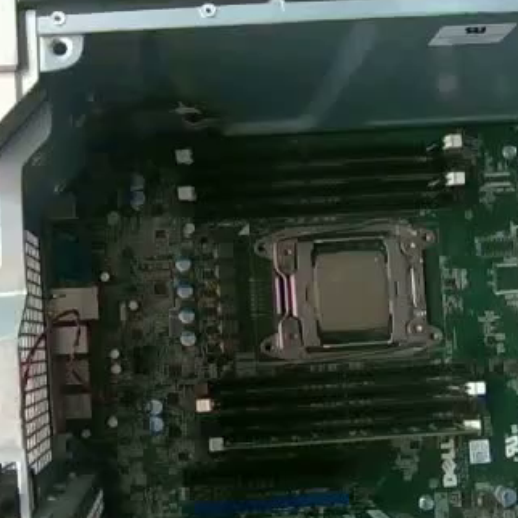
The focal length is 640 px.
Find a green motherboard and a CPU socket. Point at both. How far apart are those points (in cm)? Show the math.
Green motherboard: at (428, 451), depth ~ 35.7 cm
CPU socket: at (349, 298), depth ~ 35.2 cm
Gap across the image ~ 9.7 cm
Depth gap = 35.7 - 35.2 = 0.5 cm
Distance = sqrt(gap across the image**2 + depth gap**2) = sqrt(9.7**2 + 0.5**2) = 9.7 cm
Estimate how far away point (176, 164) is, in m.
0.352
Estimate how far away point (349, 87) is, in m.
0.305
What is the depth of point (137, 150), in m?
0.358
